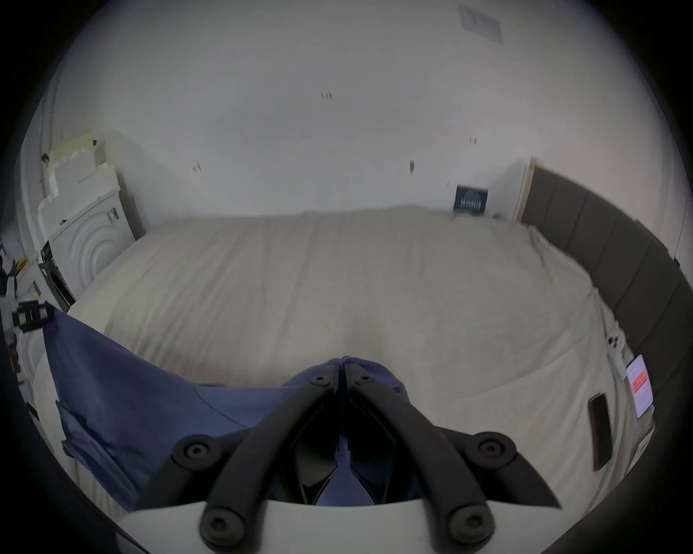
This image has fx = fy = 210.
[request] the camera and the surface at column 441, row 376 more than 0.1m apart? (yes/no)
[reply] yes
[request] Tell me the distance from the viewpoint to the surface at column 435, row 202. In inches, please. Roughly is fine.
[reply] 32in
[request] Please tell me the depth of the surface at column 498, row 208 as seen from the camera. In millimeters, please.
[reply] 804mm
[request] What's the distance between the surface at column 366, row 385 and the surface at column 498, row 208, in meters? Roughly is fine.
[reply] 1.11m
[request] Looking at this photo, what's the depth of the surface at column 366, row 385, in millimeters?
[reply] 83mm
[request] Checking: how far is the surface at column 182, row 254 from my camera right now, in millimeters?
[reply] 552mm
